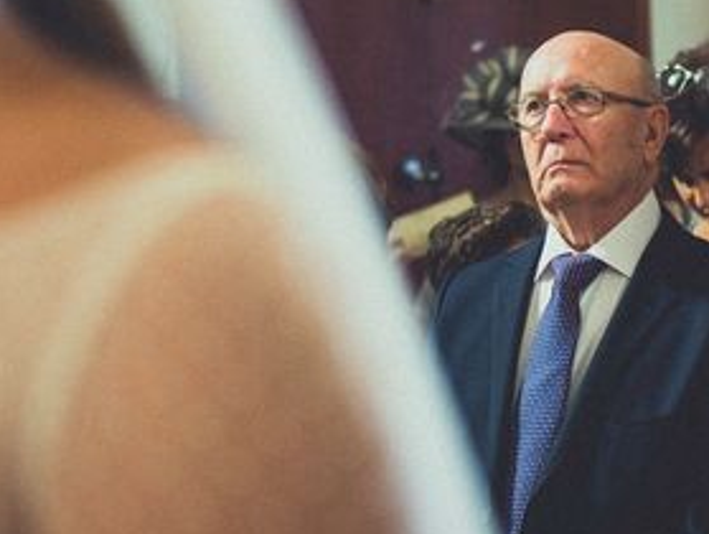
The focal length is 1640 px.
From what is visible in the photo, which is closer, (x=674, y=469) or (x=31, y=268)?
(x=31, y=268)

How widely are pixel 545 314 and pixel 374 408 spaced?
1.74 meters

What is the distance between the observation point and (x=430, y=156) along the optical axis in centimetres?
632

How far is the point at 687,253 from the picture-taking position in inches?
96.7

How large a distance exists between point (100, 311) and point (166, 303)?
0.10 feet

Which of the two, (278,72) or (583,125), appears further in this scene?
(583,125)

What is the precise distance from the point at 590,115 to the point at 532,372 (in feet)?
1.67

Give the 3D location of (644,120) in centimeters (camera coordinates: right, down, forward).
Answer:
(49, -24, 273)

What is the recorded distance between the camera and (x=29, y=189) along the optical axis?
783mm

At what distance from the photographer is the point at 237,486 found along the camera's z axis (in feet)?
2.41

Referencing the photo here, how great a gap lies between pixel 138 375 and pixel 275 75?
0.17 meters

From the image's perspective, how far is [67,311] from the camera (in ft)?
2.46

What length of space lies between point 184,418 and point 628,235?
1864 mm

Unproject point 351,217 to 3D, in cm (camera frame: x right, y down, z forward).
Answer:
(0, -2, 80)

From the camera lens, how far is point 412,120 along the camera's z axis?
6.36 m

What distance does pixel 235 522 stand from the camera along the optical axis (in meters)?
0.74

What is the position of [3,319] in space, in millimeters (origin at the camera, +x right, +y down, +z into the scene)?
(-158, 23, 759)

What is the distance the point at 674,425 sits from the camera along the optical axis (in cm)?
222

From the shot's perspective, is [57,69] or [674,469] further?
[674,469]

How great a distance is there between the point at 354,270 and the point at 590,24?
6308mm

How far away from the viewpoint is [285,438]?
74 cm

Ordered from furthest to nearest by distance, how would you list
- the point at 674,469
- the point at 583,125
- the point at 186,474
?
the point at 583,125 → the point at 674,469 → the point at 186,474

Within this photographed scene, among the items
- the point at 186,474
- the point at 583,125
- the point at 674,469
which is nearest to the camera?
the point at 186,474
